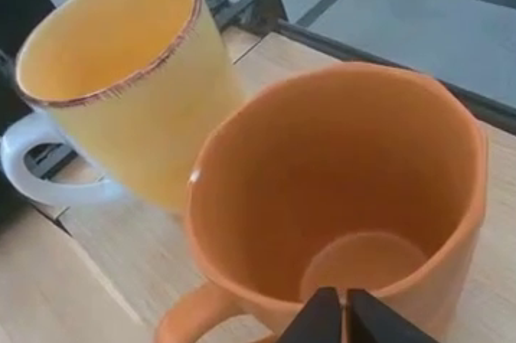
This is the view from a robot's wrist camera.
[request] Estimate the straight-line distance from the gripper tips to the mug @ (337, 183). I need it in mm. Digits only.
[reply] 99
